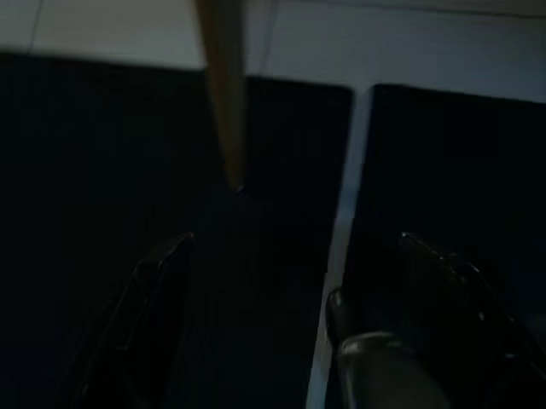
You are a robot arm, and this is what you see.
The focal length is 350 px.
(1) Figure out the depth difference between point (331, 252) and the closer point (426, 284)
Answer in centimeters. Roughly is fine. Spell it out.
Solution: fifty-four centimetres
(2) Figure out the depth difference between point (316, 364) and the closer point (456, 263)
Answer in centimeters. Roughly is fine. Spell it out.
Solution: fifty-two centimetres
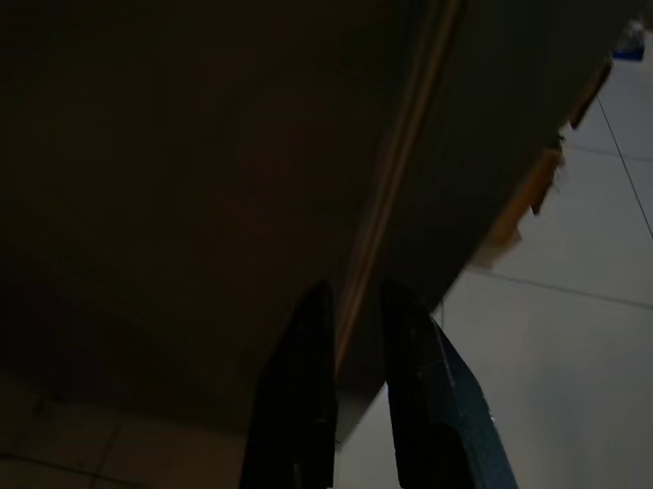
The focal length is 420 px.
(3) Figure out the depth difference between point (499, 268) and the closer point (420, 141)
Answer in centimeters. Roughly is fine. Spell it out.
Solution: ninety-one centimetres
